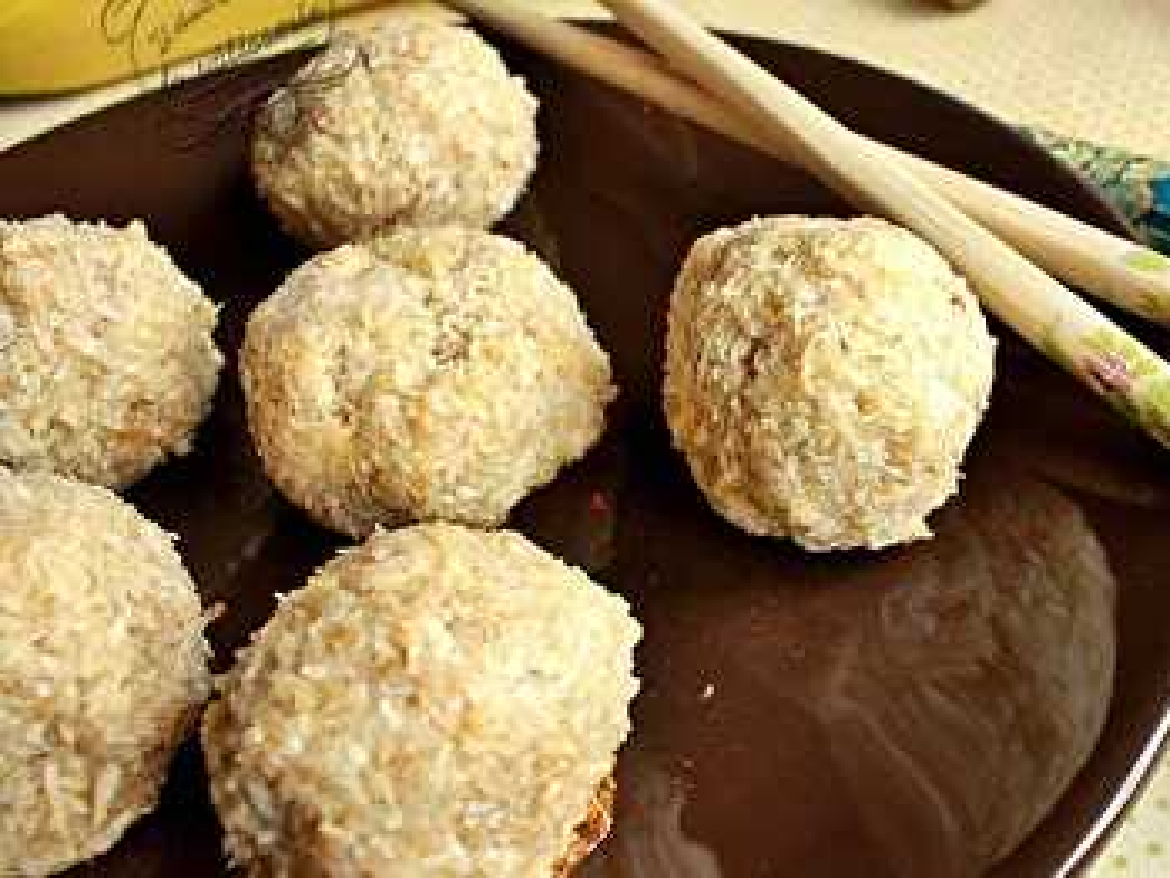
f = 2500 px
In this image, is the dessert ball on plate at 420,380 over 63 centimetres away from the camera? Return a boolean.
False
Less than 40 centimetres from the camera: is that where the spot at pixel 836,276 is? Return a boolean.
True
distance from camera to the spot at pixel 806,742? Answer in centimetres. Reply in plain English.
Somewhere near 27.4 centimetres.
I'm wondering how far the spot at pixel 35,363 is from the dessert ball on plate at 420,380. Answer in centimetres. Reply in plain English.
Around 4.6 centimetres.
Can you tell how far the spot at pixel 1134,487 is from the camera? Answer in centimetres. Reply in plain English.
Roughly 29.2 centimetres.
camera to the spot at pixel 35,363 distance pls
Answer in centimetres. Reply in plain English.
I'd say 29.3 centimetres.
